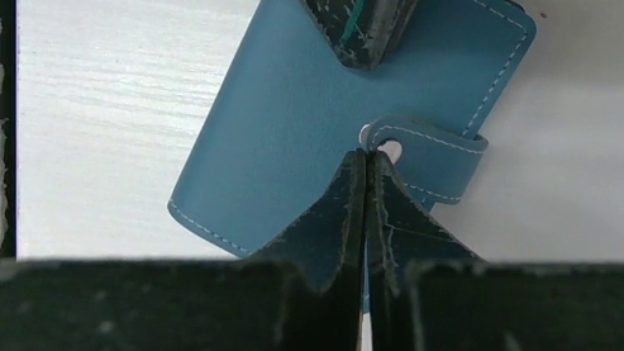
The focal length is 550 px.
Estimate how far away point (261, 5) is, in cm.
15.9
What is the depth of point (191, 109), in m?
0.183
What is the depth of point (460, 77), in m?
0.158
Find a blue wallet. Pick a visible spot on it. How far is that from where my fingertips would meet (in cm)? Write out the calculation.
Where the fingertips would meet: at (366, 161), depth ≈ 15.0 cm
Blue wallet: at (301, 109), depth ≈ 15.9 cm
Forward = object depth - fingertip depth = 15.9 - 15.0 = 0.9 cm
Right of the fingertips ≈ -1.9 cm
Down from the fingertips ≈ -1.4 cm
Total distance = sqrt(forward^2 + right^2 + down^2) = sqrt(0.9^2 + (-1.9)^2 + (-1.4)^2) = 2.5 cm
